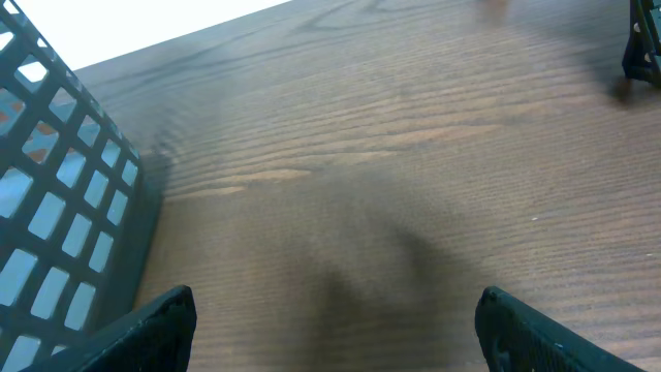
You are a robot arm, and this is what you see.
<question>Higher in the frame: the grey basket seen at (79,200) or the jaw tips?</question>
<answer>the grey basket seen at (79,200)</answer>
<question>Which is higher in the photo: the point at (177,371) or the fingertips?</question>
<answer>the fingertips</answer>
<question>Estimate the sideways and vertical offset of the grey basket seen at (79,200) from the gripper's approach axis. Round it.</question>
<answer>left by 16 cm, down by 3 cm</answer>
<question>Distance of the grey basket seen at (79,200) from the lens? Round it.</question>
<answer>21 cm</answer>
